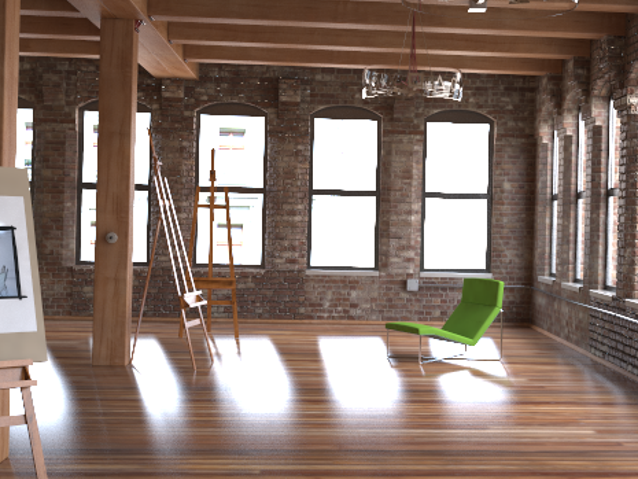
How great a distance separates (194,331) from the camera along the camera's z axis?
14.5 metres

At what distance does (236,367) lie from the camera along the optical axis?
437 inches

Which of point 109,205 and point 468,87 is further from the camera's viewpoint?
point 468,87

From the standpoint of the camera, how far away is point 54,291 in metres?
15.9

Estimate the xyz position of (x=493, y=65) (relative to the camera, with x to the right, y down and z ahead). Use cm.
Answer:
(202, -202, 1393)

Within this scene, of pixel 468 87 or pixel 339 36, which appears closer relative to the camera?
pixel 339 36

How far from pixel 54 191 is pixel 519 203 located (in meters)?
5.97

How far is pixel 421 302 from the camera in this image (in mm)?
15890

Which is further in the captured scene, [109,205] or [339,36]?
[339,36]

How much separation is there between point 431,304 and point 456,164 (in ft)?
6.19

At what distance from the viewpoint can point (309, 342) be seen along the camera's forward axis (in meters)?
13.4

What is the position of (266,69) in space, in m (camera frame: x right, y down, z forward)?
(-0.66, -2.19, 15.79)

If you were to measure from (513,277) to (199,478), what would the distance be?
10051mm

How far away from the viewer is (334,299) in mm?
15893

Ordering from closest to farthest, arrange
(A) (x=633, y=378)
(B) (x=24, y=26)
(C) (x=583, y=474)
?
(C) (x=583, y=474) < (A) (x=633, y=378) < (B) (x=24, y=26)

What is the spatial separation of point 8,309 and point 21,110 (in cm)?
1059

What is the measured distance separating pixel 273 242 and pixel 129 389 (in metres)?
6.41

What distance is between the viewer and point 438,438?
757 centimetres

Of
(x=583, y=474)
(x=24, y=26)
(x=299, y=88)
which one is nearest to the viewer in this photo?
(x=583, y=474)

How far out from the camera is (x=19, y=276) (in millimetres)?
5963

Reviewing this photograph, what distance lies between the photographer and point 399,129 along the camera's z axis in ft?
51.9

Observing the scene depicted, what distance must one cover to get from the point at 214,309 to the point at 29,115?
3.42 meters

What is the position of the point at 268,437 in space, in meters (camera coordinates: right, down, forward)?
(-0.31, 1.22, 7.59)
